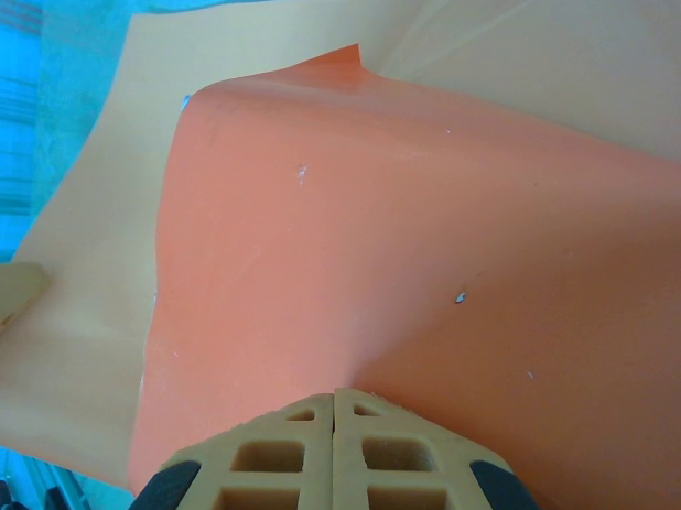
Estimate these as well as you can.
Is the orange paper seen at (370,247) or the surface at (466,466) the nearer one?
the surface at (466,466)
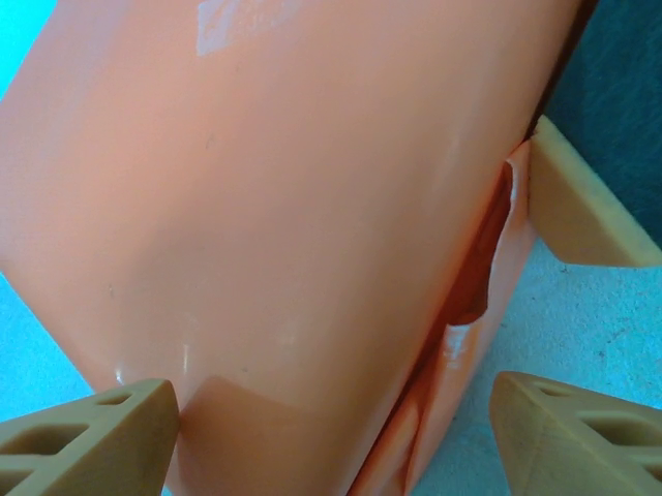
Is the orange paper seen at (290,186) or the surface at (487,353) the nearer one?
the orange paper seen at (290,186)
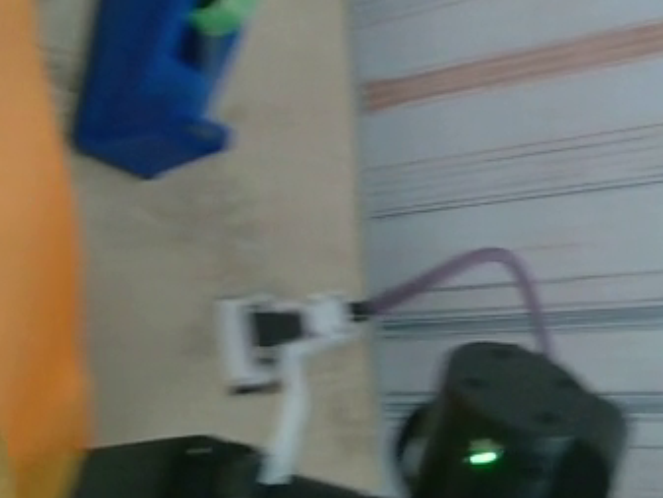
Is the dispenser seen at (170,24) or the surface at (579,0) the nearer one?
the dispenser seen at (170,24)
